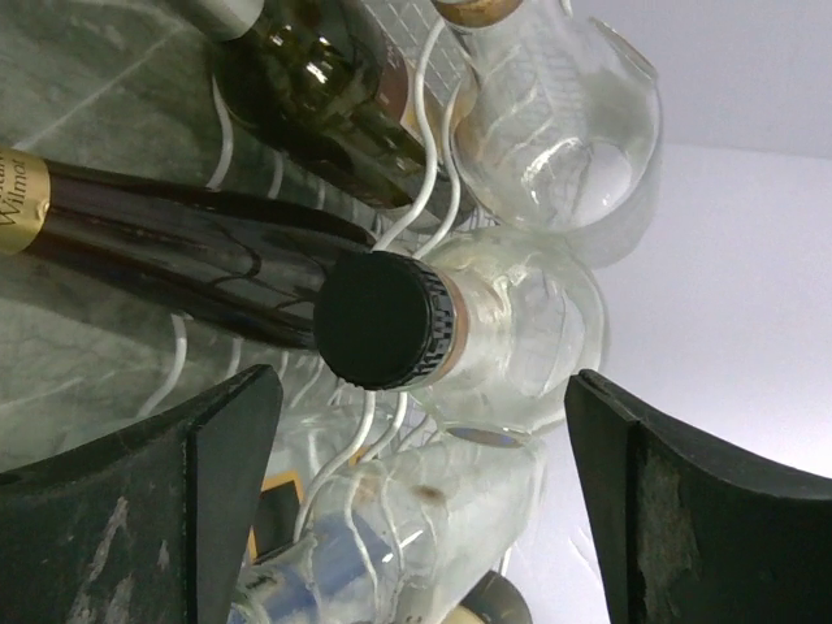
Would it be a mistake to describe the bottle at <228, 256> as being to the left of the black cap at <385, 312> in this photo? no
Suppose the bottle at <228, 256> is rotated so it points at the black cap at <385, 312>. Does it then point right or left in the camera's view? right
A list sorted from nearest to farthest from the camera puts the bottle at <228, 256> before the black cap at <385, 312>. Is that order wrong or correct? wrong
With view-space z negative in front of the camera, would the bottle at <228, 256> or the black cap at <385, 312> have a z of greater magnitude? Answer the bottle at <228, 256> or the black cap at <385, 312>. the bottle
